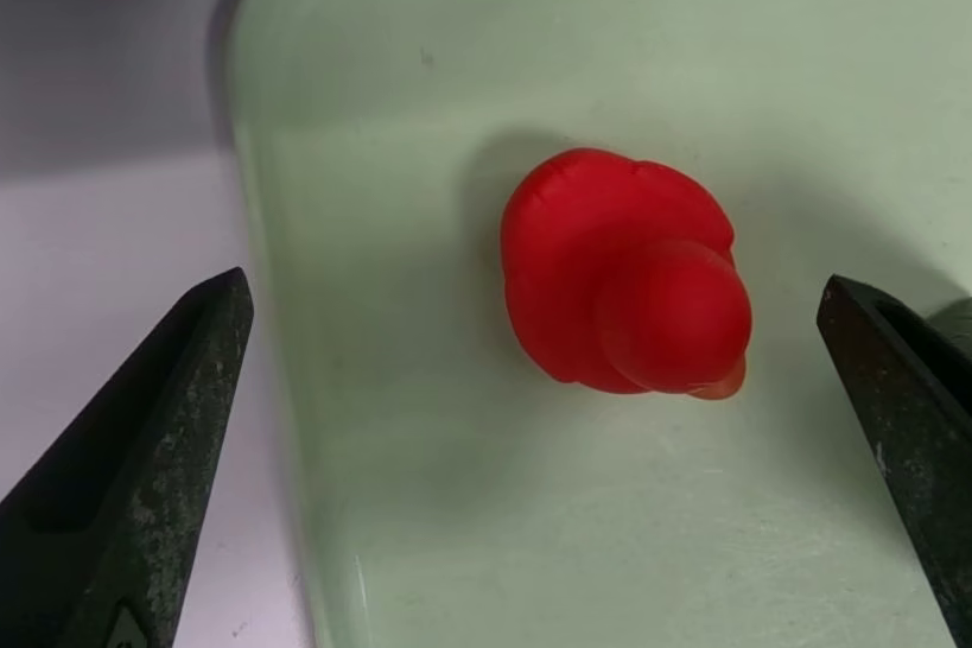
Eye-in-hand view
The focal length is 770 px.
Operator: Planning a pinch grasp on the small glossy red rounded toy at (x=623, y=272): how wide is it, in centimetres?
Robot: 4.3
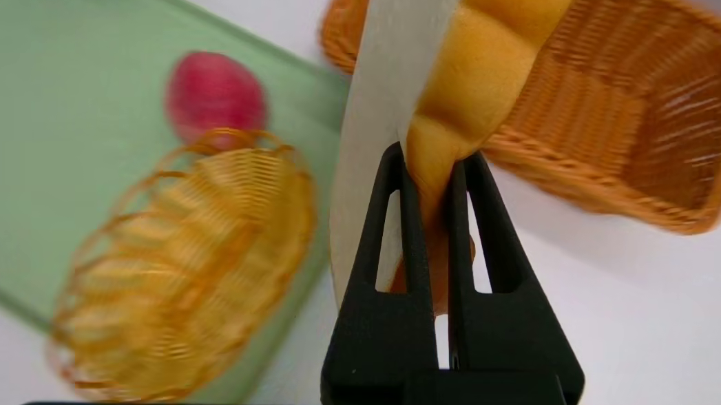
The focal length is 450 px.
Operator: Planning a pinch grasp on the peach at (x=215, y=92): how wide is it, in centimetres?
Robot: 6.4
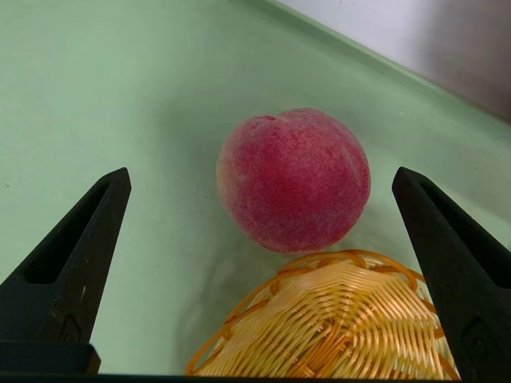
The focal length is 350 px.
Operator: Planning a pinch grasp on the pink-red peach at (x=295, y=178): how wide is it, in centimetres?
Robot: 6.6
